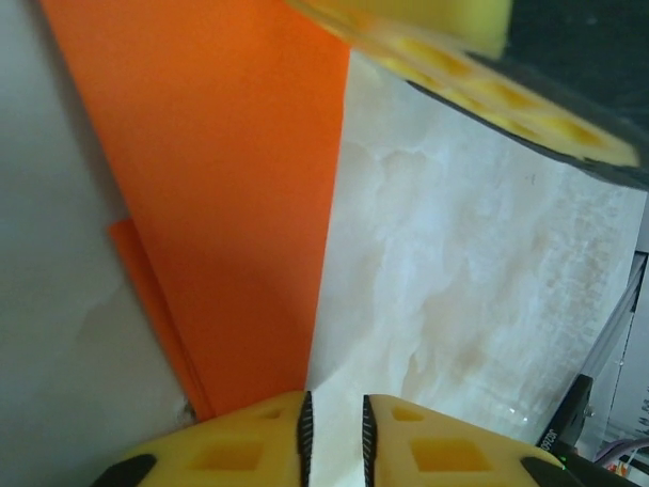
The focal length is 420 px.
Before approaching the bright orange-red paper sheet at pixel (211, 96), the arm must first move 0.020 m to the left and 0.066 m up.
The distance between the lens and the bright orange-red paper sheet at pixel (211, 96) is 0.064 m.
